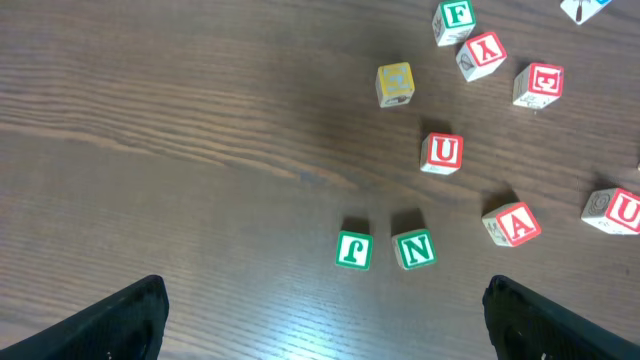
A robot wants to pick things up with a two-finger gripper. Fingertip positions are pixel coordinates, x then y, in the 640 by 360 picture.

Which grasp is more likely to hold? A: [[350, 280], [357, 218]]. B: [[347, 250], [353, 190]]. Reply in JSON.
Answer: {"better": "A", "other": "finger_hits_object"}

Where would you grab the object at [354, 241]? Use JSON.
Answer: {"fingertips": [[326, 244], [380, 253]]}

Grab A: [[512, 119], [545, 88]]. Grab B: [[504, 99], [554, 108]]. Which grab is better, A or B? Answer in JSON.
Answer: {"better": "B", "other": "finger_hits_object"}

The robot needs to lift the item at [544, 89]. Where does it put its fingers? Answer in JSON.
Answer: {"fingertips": [[494, 81], [568, 98]]}

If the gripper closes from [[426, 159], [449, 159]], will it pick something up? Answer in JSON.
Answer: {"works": false, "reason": "too_narrow"}

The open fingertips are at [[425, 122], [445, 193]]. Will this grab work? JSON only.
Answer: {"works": true}

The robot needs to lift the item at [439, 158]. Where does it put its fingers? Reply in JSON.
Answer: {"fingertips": [[409, 153], [464, 160]]}

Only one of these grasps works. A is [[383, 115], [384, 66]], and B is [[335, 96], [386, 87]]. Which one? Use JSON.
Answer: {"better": "A", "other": "finger_hits_object"}

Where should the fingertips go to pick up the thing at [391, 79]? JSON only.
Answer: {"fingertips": [[366, 93], [418, 86]]}

